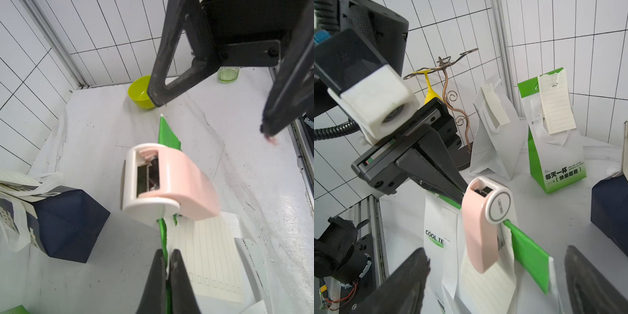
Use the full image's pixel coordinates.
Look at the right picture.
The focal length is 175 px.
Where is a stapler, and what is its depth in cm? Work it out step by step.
Position in the image: (480, 230)
Opposite edges: (472, 265), (493, 180)
Span in pixels = √((493 − 472)² + (265 − 180)²) = 88 px
Physical span ≈ 7.0 cm
Distance = focal length × physical span ÷ span in pixels = 175 × 7.0 ÷ 88 = 13.9 cm
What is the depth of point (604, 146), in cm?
56.3
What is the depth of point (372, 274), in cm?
40.9
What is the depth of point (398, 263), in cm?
42.6
